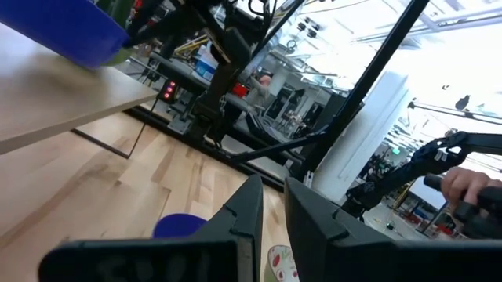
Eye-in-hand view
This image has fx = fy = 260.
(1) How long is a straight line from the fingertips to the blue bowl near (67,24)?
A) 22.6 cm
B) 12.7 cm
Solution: A
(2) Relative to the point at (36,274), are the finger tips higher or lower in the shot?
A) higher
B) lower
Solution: A
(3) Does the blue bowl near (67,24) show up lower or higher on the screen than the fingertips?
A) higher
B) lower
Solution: A
